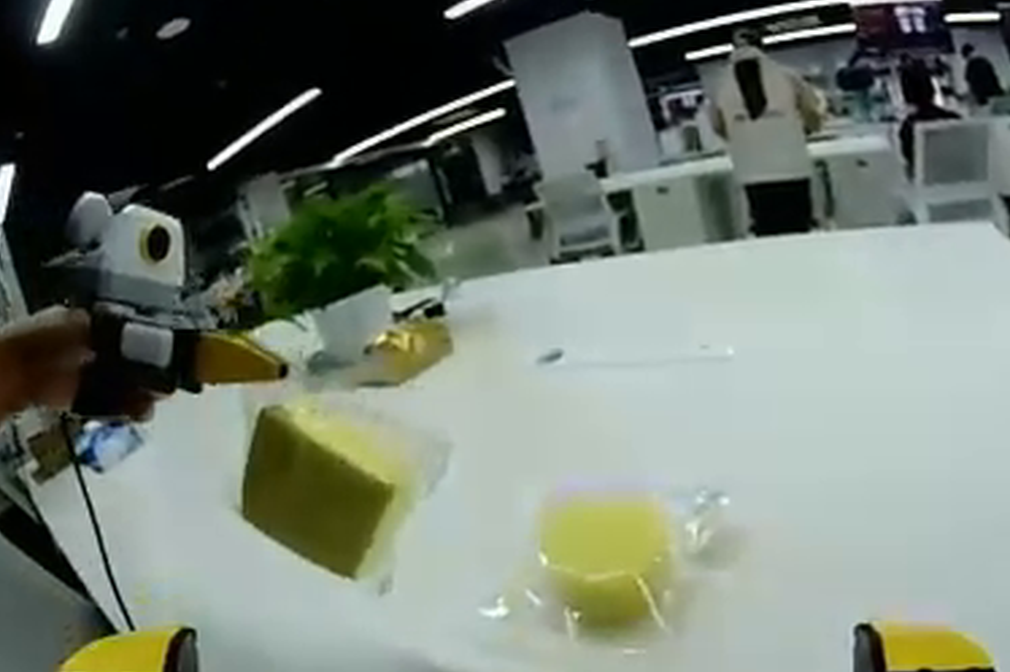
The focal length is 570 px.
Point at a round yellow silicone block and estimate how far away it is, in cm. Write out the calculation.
Pixel: (606, 543)
Edges: (544, 561), (671, 561)
Size in the image = 671 − 544 = 127 px
True size ≈ 7.3 cm
Distance from the camera = focal length × true size ÷ size in the image = 570 × 7.3 ÷ 127 = 32.8 cm
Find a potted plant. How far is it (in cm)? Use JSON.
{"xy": [336, 265], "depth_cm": 93.3}
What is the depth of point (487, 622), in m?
0.342
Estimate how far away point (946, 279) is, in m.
0.611
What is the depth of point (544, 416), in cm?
60.0
